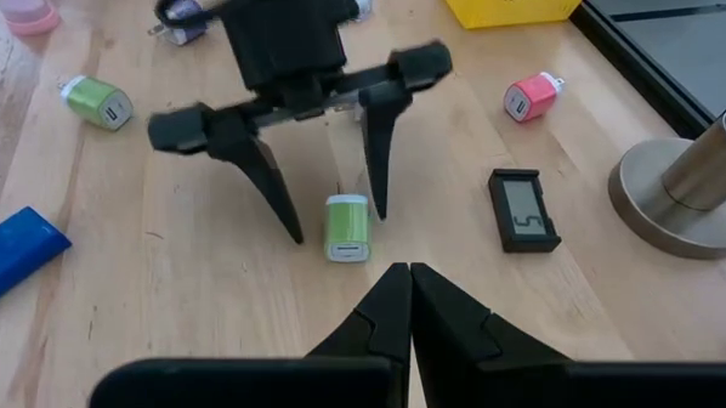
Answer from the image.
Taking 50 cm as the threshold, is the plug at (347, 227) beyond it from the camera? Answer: no
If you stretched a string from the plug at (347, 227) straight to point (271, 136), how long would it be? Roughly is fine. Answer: 12 cm
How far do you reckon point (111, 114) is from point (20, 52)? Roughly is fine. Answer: 15 cm
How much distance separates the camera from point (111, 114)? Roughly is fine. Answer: 30 cm
